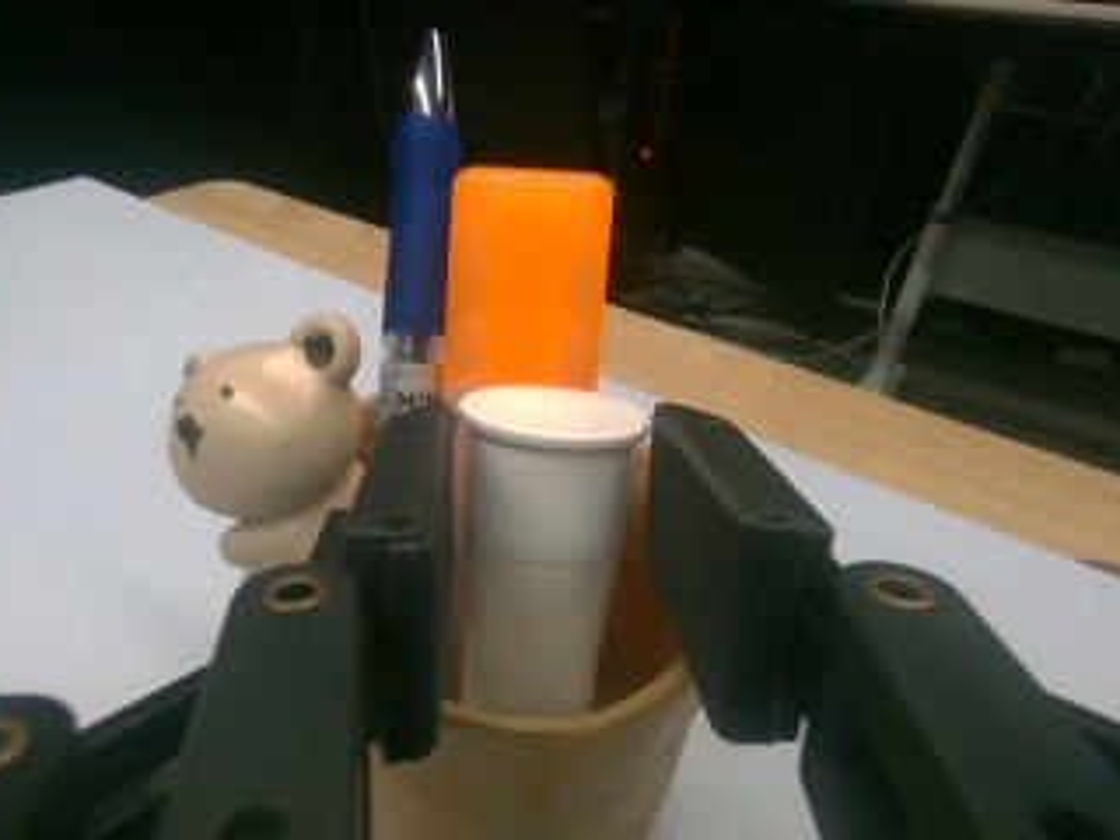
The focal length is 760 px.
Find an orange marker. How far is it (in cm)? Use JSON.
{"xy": [533, 278], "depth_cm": 11.7}
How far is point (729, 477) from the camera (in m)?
0.074
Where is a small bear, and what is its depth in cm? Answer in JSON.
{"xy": [264, 428], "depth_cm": 9.6}
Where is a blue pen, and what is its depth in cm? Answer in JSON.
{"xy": [418, 264], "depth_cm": 12.9}
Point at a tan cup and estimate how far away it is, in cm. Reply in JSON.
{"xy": [554, 750], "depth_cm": 8.8}
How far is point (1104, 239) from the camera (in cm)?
146.6
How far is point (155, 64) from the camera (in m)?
1.034
